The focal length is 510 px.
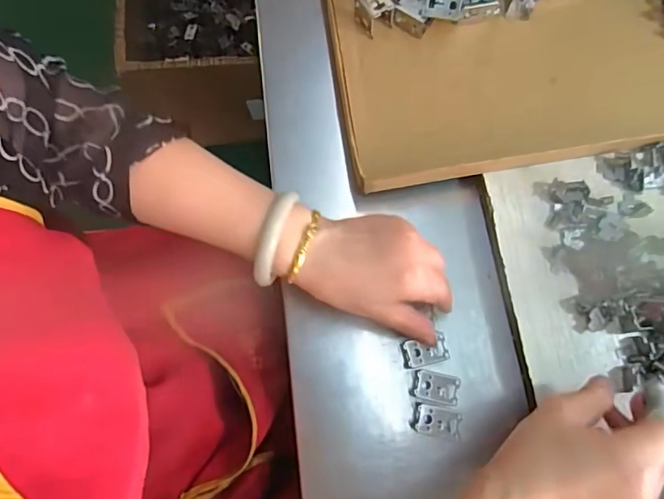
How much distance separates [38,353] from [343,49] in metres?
0.359

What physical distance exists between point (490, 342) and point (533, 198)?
0.129m

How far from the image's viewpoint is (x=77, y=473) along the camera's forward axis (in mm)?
212

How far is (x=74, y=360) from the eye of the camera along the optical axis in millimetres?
227

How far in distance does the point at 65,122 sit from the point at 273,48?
0.879 meters

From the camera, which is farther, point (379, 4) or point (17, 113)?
point (379, 4)

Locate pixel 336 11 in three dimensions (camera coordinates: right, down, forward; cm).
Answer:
(0.5, -21.8, 47.1)

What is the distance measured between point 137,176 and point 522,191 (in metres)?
0.310

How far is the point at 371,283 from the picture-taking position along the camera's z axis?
13.82 inches

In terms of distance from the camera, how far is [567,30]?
47.0 cm

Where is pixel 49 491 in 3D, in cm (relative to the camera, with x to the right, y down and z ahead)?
(-11.0, 9.4, 19.9)

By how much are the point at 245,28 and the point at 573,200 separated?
86.5cm

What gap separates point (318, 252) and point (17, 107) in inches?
7.88

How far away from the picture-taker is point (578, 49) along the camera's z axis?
1.543ft

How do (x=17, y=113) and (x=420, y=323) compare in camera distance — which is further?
(x=420, y=323)

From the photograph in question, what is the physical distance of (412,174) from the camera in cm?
41.7

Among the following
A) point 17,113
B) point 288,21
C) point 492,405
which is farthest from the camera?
point 288,21

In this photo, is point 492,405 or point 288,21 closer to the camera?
point 492,405

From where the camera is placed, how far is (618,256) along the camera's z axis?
0.417m

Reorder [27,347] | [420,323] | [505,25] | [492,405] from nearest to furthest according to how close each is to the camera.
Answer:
[27,347]
[420,323]
[492,405]
[505,25]

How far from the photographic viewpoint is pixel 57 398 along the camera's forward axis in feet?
0.701

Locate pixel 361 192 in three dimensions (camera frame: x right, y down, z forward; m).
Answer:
(0.026, -0.049, 0.443)

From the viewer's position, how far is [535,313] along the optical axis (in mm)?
410
